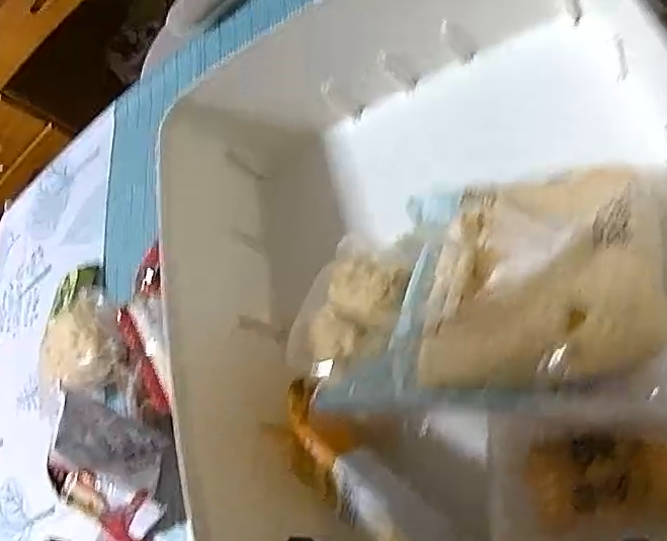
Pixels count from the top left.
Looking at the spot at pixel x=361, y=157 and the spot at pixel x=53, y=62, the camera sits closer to the spot at pixel x=361, y=157.
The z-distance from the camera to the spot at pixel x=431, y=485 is 0.273m.
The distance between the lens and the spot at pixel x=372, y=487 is 0.247m.
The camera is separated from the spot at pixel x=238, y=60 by 0.337m.
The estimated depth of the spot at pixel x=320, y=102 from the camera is 0.374m.
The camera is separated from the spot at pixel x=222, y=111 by 0.365m.
